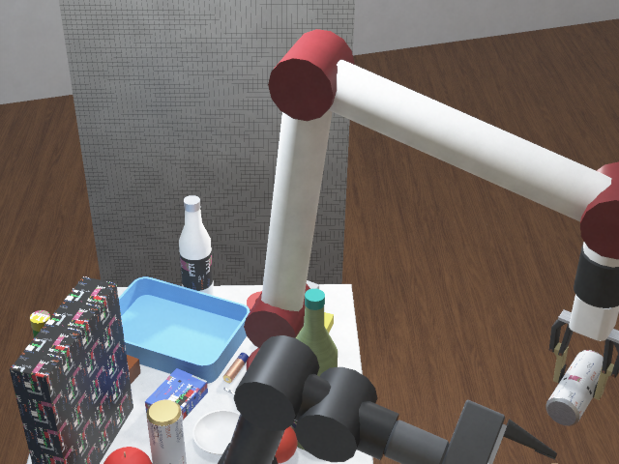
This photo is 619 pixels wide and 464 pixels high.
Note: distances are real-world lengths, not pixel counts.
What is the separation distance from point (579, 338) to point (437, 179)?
1.045 m

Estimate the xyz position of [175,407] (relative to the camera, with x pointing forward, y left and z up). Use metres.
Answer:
(1.404, 0.204, -0.267)

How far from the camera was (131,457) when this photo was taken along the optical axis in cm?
140.3

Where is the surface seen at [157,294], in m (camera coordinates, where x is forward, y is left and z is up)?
(1.813, 0.300, -0.123)

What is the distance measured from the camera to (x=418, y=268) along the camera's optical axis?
3.375m

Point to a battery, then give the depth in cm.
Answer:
(235, 367), 164.0 cm

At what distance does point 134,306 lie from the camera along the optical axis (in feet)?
5.881

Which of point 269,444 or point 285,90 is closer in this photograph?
point 269,444

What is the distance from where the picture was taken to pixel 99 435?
146.1 cm

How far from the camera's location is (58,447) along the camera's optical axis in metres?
1.337

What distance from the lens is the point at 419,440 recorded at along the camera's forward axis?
3.577 feet

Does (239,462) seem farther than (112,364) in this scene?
No

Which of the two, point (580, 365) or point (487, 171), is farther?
point (580, 365)

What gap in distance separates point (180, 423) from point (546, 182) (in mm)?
650

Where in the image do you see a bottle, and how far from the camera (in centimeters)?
(195, 249), 172.0 centimeters

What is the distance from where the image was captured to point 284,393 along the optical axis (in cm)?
106.5

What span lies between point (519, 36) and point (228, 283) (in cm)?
336.9

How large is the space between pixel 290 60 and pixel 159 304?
0.736m

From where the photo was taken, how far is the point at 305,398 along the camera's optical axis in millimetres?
1095
